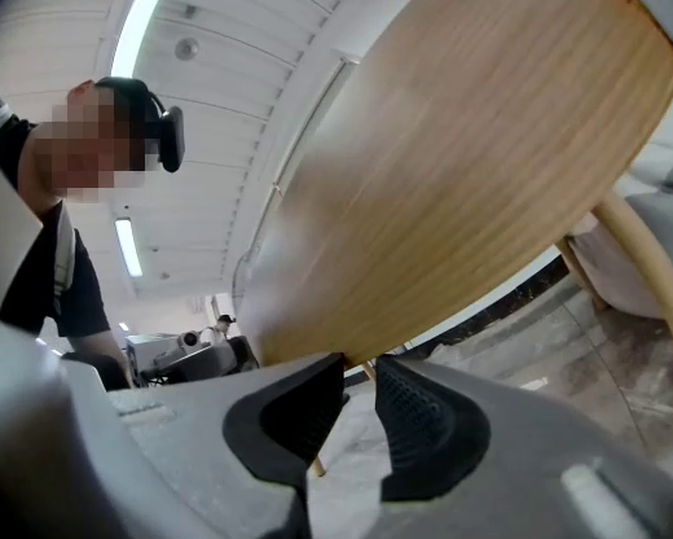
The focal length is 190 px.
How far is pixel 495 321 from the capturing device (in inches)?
30.79

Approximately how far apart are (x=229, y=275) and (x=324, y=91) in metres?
3.60

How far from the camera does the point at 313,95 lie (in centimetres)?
164.6

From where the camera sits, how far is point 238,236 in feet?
10.21

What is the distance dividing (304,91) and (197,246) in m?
2.82

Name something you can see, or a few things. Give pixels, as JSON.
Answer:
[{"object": "wooden underside", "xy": [471, 165]}]

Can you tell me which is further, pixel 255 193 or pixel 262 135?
pixel 255 193

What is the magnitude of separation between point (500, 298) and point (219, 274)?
4.51 meters

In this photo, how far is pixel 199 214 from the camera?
100.17 inches

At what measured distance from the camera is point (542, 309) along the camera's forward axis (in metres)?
0.58

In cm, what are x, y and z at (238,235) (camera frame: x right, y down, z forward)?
(-162.9, -55.0, 310.1)

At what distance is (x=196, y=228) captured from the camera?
106.13 inches

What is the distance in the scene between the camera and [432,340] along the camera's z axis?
1.04m

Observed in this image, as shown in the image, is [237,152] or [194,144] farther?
[237,152]

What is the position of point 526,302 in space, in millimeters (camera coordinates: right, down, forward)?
(887, 173, 670)

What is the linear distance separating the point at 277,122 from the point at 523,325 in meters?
2.79

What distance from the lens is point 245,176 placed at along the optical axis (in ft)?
8.11

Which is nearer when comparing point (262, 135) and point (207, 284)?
point (262, 135)
